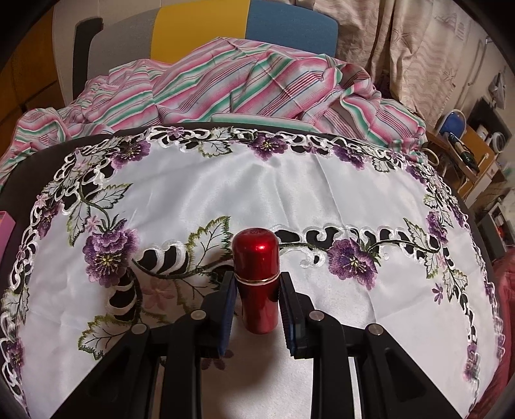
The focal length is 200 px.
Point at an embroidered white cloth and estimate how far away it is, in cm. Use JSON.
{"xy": [257, 199], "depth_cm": 20.1}
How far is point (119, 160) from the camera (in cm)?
20.7
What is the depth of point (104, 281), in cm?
12.7
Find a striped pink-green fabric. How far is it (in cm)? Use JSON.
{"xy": [241, 80], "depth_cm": 38.7}
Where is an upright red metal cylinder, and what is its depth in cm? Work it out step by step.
Location: (256, 274)
Opposite edges: (236, 282), (279, 279)
Apparent size = sqrt((279 - 236)^2 + (282 - 279)^2) = 43 px
Physical size: about 2.4 cm
Distance from the camera = focal length * physical size / apparent size = 200 * 2.4 / 43 = 11.2 cm
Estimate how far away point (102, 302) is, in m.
0.12
